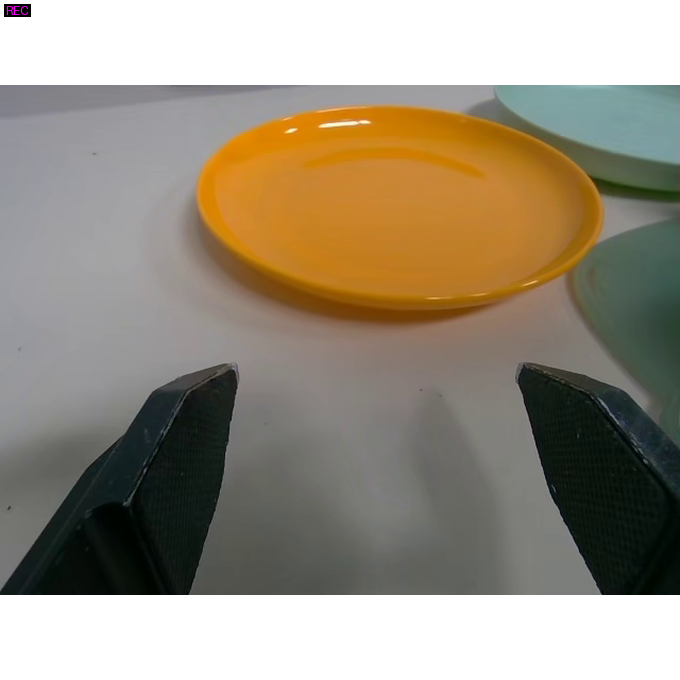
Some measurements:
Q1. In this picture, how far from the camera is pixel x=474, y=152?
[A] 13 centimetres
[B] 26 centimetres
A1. B

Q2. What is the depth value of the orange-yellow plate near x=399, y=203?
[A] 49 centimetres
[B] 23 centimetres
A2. B

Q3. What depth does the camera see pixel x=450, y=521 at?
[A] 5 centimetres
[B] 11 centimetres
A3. B

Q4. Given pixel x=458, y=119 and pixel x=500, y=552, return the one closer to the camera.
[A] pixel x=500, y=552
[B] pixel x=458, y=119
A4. A

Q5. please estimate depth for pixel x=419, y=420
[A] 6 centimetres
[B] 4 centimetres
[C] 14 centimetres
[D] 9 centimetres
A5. C

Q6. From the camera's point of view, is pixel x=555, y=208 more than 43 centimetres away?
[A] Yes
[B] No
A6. B

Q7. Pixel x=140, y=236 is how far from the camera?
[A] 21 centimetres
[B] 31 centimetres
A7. A

